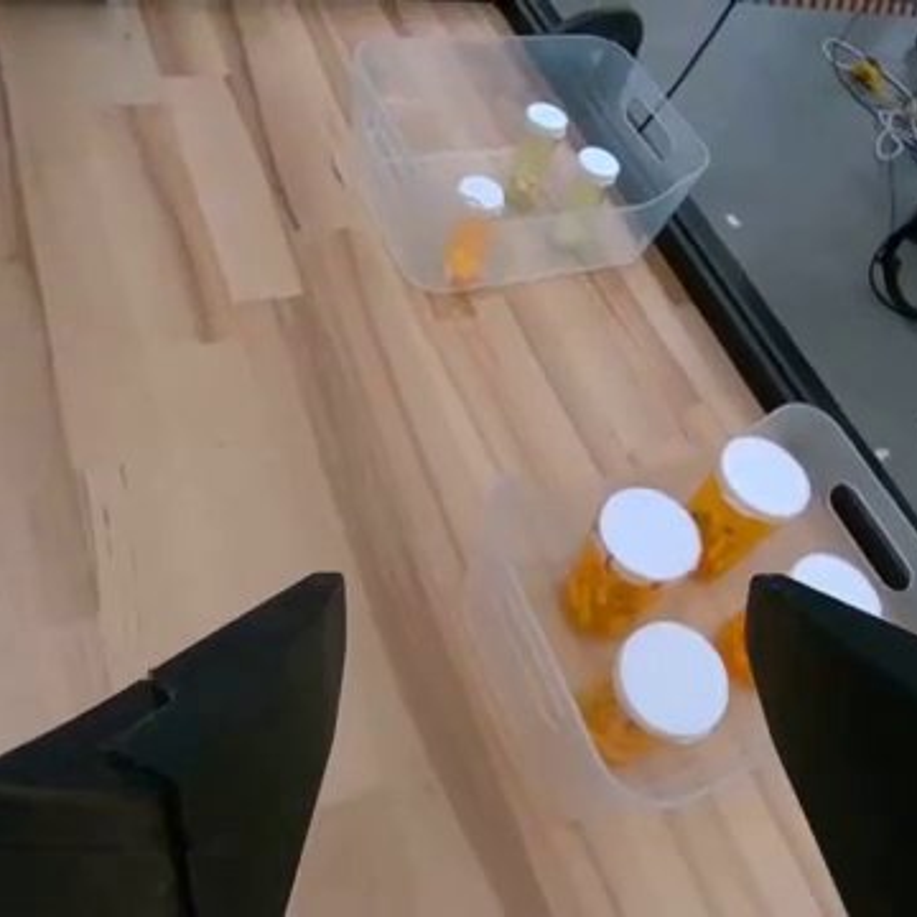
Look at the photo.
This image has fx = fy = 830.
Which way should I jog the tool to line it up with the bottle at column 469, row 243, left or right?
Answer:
left
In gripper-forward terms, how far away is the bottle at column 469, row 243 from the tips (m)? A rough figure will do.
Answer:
0.39 meters
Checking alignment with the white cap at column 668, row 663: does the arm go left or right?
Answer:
right
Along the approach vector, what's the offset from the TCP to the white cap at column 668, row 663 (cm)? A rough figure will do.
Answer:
18 centimeters
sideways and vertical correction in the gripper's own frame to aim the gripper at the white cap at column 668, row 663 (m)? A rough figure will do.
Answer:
right 0.06 meters, down 0.13 meters
